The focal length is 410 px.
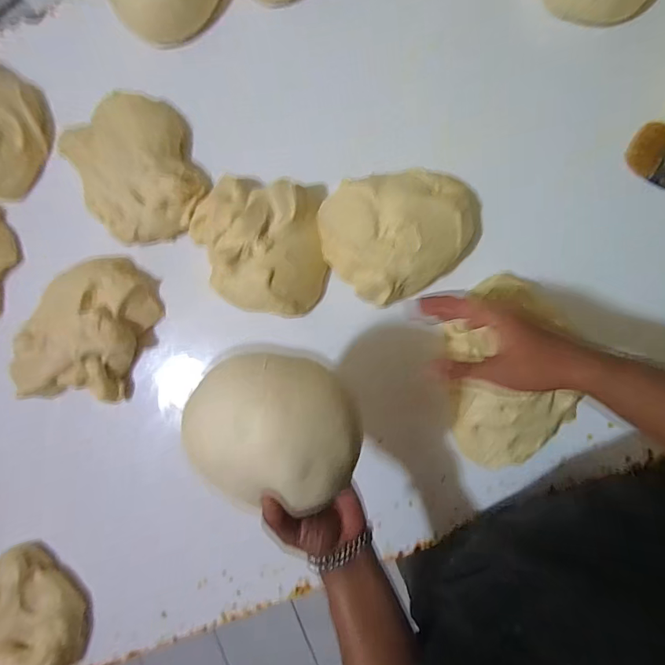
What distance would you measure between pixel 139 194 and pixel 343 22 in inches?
17.55

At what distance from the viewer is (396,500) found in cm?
60.1

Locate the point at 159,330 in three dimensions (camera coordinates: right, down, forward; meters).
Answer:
(-0.271, -0.001, 0.652)

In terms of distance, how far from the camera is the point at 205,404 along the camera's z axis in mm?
355

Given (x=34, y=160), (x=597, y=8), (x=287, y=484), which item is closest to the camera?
(x=287, y=484)

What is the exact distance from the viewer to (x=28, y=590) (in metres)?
0.632

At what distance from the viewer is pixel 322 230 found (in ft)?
1.895

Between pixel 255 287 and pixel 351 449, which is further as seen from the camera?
pixel 255 287

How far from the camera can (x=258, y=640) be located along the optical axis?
1699mm

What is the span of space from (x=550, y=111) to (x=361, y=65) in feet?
1.075

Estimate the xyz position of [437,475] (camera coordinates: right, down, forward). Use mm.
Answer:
(152, 207, 590)

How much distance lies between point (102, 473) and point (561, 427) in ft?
2.389

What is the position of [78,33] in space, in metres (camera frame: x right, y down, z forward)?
(-0.451, -0.530, 0.753)

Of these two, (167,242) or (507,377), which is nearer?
(507,377)

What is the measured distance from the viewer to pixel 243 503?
37.0 centimetres

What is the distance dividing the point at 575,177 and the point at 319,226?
0.437 m

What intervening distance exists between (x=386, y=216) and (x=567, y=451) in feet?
1.338

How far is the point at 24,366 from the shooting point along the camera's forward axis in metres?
0.613

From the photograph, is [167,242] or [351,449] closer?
[351,449]

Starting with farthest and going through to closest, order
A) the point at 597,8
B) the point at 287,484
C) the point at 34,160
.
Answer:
1. the point at 34,160
2. the point at 597,8
3. the point at 287,484

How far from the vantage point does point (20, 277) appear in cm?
69.7

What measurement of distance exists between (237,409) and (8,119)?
64.2 centimetres

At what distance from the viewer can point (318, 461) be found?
0.350 meters
